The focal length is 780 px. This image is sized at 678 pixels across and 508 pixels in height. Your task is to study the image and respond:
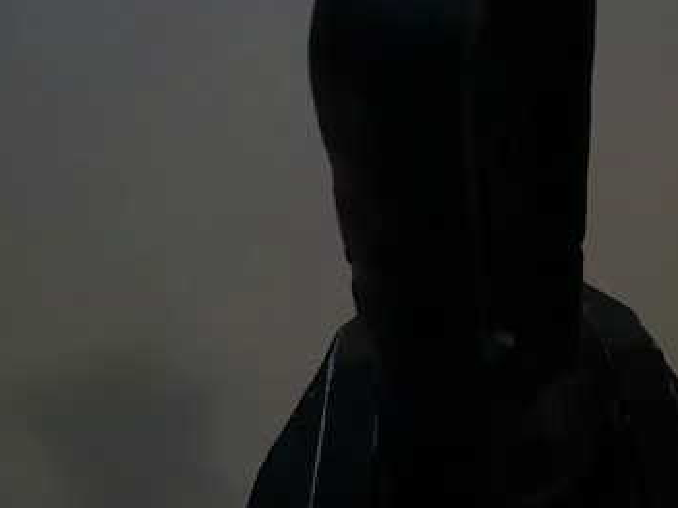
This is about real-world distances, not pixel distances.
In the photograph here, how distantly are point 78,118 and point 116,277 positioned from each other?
11.1cm

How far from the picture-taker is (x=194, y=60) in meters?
0.396

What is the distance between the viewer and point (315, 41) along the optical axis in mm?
64

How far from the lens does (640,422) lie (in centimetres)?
7.3

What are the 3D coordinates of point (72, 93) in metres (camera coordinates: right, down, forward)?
(-0.143, -0.087, 0.429)

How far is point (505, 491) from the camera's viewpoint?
0.238 feet

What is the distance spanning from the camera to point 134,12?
389 millimetres

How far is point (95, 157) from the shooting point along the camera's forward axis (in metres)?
0.452

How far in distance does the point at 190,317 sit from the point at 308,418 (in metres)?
0.442

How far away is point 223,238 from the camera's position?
0.463m

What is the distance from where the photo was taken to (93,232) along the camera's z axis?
0.488 metres

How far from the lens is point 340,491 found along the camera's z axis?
7.0 cm

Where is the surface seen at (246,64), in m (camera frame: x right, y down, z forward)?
(-0.046, -0.095, 0.390)

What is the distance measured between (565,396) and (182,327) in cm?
46.2

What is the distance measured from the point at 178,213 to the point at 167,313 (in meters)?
0.083

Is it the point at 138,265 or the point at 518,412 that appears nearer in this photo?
the point at 518,412

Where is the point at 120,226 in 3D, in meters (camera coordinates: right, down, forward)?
(-0.129, -0.017, 0.479)

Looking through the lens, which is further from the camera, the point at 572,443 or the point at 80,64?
the point at 80,64

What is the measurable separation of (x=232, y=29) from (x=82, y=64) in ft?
0.298

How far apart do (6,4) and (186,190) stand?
132mm
